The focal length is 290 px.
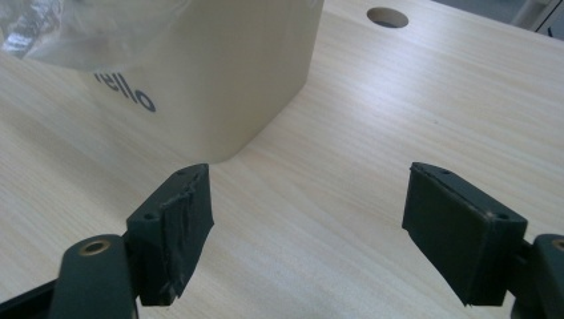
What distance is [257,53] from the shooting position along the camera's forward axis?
0.158 metres

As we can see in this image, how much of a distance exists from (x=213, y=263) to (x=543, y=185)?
0.235m

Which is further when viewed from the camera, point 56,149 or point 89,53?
point 56,149

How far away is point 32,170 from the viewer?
0.188m

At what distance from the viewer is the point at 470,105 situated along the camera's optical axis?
25.4 centimetres

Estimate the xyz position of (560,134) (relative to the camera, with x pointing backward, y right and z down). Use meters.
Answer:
(-0.240, 0.233, -0.020)

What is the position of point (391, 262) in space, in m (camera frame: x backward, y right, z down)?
(-0.167, 0.064, 0.060)

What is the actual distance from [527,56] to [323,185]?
11.52 inches

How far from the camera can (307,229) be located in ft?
0.578

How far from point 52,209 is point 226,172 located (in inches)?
4.18

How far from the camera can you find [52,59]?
128mm

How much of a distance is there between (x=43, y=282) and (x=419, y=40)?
1.231 feet

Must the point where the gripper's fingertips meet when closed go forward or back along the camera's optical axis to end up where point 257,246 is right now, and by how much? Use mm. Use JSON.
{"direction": "forward", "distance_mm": 56}

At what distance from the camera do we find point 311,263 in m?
0.164

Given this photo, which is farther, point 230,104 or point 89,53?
point 230,104

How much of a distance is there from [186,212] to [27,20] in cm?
12.8

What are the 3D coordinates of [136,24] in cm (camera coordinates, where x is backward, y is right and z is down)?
(-10.9, -5.5, -5.1)

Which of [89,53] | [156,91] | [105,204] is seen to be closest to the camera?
[89,53]

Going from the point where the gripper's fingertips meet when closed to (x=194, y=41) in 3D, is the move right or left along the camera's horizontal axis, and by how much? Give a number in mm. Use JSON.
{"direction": "left", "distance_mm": 45}

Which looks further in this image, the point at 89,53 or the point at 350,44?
the point at 350,44

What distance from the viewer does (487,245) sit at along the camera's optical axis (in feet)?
0.216

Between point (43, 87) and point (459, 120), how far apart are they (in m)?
0.345

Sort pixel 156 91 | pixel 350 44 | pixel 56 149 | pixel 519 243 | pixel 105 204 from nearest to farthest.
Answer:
1. pixel 519 243
2. pixel 156 91
3. pixel 105 204
4. pixel 56 149
5. pixel 350 44

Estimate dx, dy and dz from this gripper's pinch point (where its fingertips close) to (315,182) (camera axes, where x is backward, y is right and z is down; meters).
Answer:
(-0.083, 0.014, 0.009)

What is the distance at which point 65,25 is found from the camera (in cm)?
12.6

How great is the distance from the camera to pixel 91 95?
231mm

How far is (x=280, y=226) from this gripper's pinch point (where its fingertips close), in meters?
0.073
